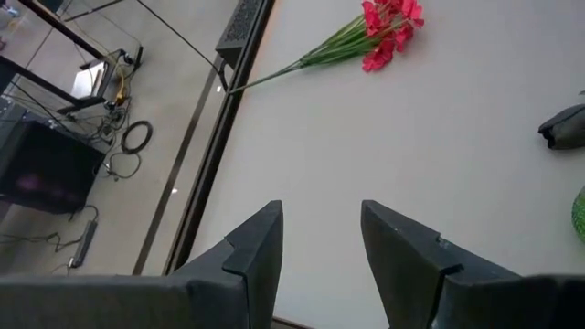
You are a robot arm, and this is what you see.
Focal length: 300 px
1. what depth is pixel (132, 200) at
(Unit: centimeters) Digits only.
189.2
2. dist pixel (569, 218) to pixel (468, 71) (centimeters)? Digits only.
18.5
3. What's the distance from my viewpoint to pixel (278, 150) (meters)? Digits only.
0.419
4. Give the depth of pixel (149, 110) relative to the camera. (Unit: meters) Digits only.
2.239
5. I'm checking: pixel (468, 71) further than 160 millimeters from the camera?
Yep
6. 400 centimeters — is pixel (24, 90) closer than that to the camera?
Yep
